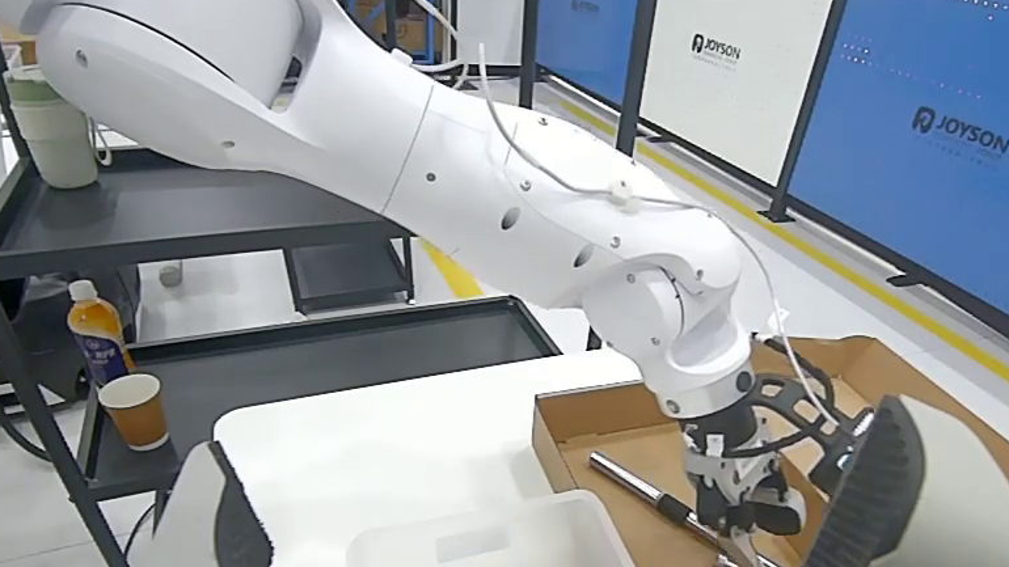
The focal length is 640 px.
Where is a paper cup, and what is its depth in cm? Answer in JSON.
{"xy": [127, 400], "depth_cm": 77.3}
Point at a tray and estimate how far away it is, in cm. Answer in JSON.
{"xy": [227, 371], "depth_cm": 92.1}
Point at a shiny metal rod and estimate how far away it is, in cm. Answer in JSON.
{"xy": [599, 462], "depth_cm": 63.5}
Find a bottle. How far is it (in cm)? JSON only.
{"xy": [93, 318], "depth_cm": 79.0}
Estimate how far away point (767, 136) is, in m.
2.545
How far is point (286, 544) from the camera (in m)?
0.542
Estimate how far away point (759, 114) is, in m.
2.548
